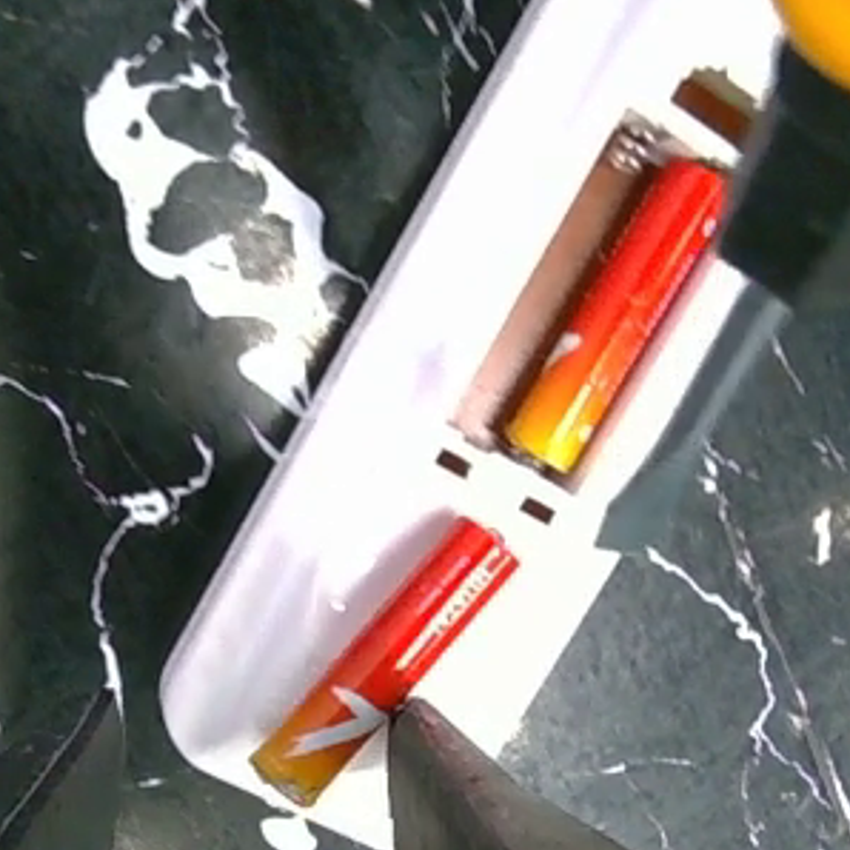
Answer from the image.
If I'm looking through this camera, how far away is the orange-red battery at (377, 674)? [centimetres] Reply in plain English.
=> From the lens, the orange-red battery at (377, 674) is about 15.1 cm away.
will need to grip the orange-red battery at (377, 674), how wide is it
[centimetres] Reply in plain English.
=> From the image, the width of the orange-red battery at (377, 674) is estimated at 1.0 cm.
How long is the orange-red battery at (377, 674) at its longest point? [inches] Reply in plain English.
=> From one end to the other, the orange-red battery at (377, 674) is roughly 1.8 in.
